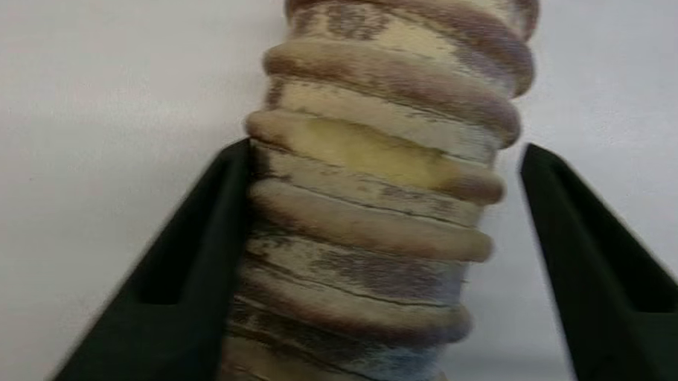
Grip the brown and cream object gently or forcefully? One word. Gently
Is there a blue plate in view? No, no blue plate.
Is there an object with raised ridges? Yes, the brown and cream object has raised ridges across it.
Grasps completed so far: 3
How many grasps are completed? 3 grasps
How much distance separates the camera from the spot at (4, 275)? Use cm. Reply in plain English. The scene depth at the spot at (4, 275) is 17.0cm.
